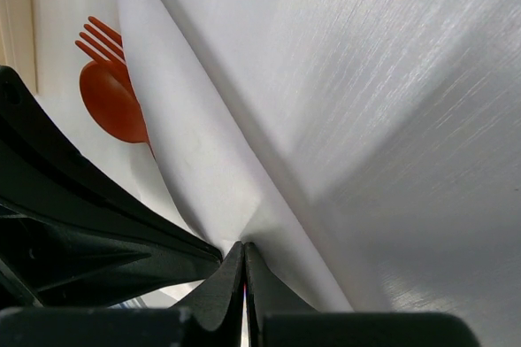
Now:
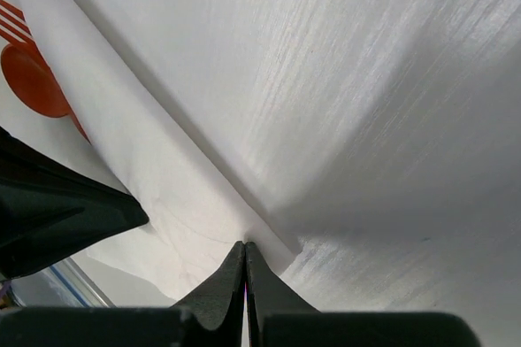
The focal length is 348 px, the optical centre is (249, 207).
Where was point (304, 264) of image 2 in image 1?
out of view
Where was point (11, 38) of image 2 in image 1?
[96, 56]
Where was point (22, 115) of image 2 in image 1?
[86, 115]
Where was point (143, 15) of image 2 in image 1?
[270, 70]
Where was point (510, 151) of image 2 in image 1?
out of view
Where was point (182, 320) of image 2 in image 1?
on the gripper
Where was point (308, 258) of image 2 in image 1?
out of view
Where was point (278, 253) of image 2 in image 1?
out of view
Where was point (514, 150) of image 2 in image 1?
out of view
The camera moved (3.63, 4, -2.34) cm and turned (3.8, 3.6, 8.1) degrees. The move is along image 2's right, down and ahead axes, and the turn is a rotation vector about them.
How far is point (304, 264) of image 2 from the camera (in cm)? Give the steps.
In image 1: out of view, so can't triangulate
Estimated depth ≈ 14.8 cm
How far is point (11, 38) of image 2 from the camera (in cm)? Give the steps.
In image 1: (96, 56)
Lens distortion: small
Corrected for the turn = (96, 56) rotated by (-3.8, -3.6, -8.1) degrees = (55, 103)
Disparity in y = 103 - 38 = 65 px
Pixels from centre = 103 - 207 = -104 px
Depth = (focal length * move down - pixels from centre * move ahead) / disparity = (348 * 4 - (-104) * (-2.34)) / 65 = (1392 - 243.36) / 65 = 1148.64 / 65 = 17.7 cm
